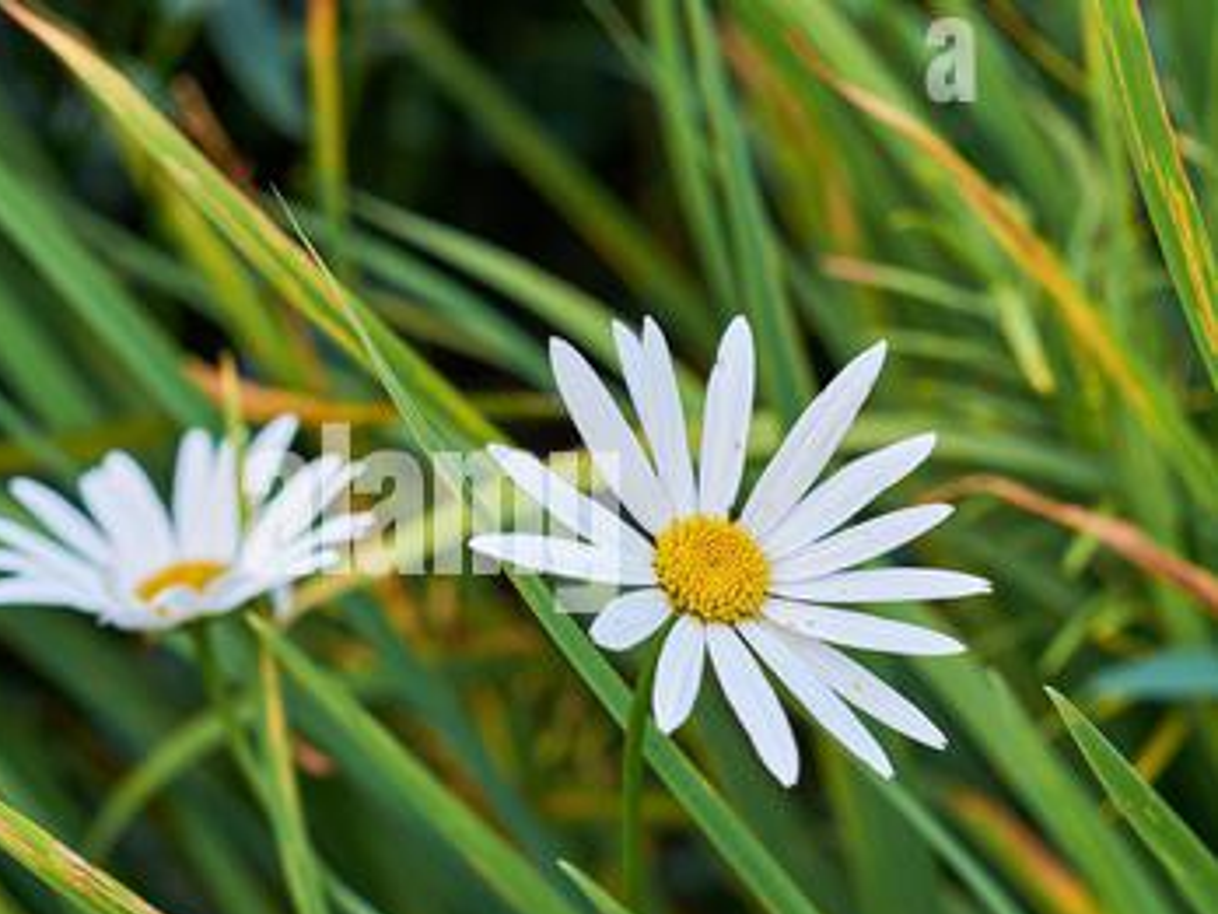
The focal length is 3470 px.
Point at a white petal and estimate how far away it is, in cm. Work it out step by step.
Pixel: (883, 586)
Edge pixels: (771, 590), (988, 583)
Apparent size = sqrt((988 - 771)**2 + (590 - 583)**2) = 217 px
Actual size ~ 2.2 cm
Depth = focal length * actual size / apparent size = 3470 * 2.2 / 217 = 35.2 cm
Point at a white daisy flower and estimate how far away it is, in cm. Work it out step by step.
Pixel: (740, 555)
Edge pixels: (551, 362), (943, 737)
Apparent size = sqrt((943 - 551)**2 + (737 - 362)**2) = 542 px
Actual size ~ 5.4 cm
Depth = focal length * actual size / apparent size = 3470 * 5.4 / 542 = 34.6 cm
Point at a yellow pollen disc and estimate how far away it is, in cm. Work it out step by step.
Pixel: (712, 569)
Edge pixels: (659, 537), (761, 604)
Apparent size = sqrt((761 - 659)**2 + (604 - 537)**2) = 122 px
Actual size ~ 1.2 cm
Depth = focal length * actual size / apparent size = 3470 * 1.2 / 122 = 34.1 cm
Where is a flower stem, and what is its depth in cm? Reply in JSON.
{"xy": [638, 835], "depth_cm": 36.4}
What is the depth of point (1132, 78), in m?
0.38
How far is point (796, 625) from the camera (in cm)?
34.2
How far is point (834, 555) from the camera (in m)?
0.35
